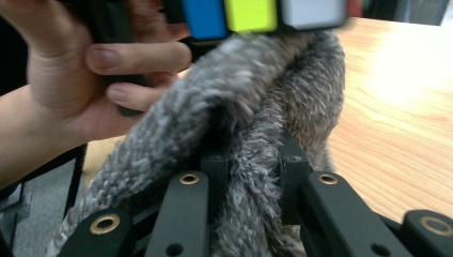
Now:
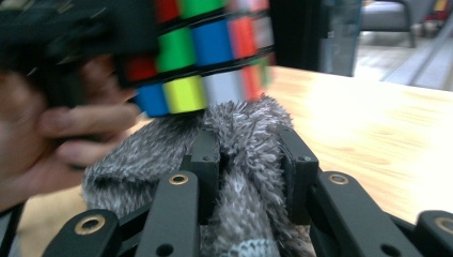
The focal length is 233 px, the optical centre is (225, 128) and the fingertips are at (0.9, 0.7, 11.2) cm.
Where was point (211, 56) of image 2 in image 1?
out of view
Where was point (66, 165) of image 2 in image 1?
[117, 109]
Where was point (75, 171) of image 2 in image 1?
[127, 115]
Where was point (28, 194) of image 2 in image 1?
[83, 139]
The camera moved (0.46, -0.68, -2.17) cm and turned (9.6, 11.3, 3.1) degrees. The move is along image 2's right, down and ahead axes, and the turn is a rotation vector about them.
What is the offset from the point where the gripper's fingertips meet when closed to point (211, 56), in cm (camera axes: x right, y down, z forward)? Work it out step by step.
Same point in image 1: out of view, so can't triangulate
Estimated depth ≈ 9.4 cm
Right of the camera = (x - centre x) · depth / focal length = (211 - 225) · 9.4 / 233 = -0.6 cm
Down from the camera = (y - centre y) · depth / focal length = (56 - 128) · 9.4 / 233 = -2.9 cm
Offset = (right, down, depth) - fingertips = (-0.6, -2.9, 9.4) - (0.9, 0.7, 11.2) = (-1.5, -3.6, -1.8) cm
Between the fingers? no
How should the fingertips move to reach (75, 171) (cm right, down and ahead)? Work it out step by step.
Same point in image 1: (127, 115)
Lens distortion: small
With the camera's turn undone = (127, 115) rotated by (-9.6, -11.3, -3.1) degrees = (67, 162)
Parallax in y = 162 - 171 = -9 px, too small to triangulate
Estimated depth ≈ 17.8 cm
Right of the camera ≈ -11.6 cm
Down from the camera ≈ 3.4 cm
Offset = (right, down, depth) - fingertips = (-11.6, 3.4, 17.8) - (0.9, 0.7, 11.2) = (-12.5, 2.7, 6.6) cm
Between the fingers? no
